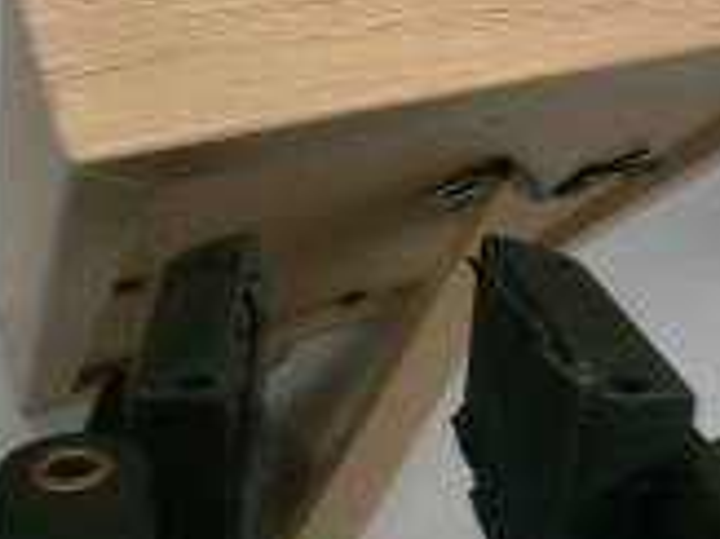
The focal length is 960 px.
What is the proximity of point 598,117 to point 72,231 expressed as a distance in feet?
0.261

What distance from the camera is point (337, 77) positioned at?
3.47 inches

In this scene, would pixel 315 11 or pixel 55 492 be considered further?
pixel 315 11

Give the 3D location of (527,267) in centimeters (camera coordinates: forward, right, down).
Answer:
(9.8, 1.7, 0.0)

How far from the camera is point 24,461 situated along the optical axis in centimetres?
7.2

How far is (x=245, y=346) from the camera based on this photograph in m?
0.086

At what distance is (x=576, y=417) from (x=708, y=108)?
8.8 centimetres

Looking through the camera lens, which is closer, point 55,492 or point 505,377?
point 55,492

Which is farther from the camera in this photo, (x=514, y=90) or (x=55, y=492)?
(x=514, y=90)

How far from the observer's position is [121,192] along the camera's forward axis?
86 mm

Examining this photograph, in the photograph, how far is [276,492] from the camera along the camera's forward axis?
185 millimetres

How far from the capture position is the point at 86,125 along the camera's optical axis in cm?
7.8

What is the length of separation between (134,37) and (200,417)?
0.110 ft

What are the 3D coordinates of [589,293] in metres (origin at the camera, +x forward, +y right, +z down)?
(0.093, 0.022, 0.002)

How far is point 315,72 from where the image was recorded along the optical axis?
87mm

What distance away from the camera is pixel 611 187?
183mm

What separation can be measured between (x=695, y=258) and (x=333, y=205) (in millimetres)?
159

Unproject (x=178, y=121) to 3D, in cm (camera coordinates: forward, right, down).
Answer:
(8.1, -1.6, -1.3)

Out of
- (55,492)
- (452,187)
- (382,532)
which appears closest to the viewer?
(55,492)

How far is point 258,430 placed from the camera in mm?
87

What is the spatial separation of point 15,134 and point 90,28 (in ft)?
0.046

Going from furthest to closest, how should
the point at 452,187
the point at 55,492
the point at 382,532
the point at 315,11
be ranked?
the point at 382,532 → the point at 452,187 → the point at 315,11 → the point at 55,492
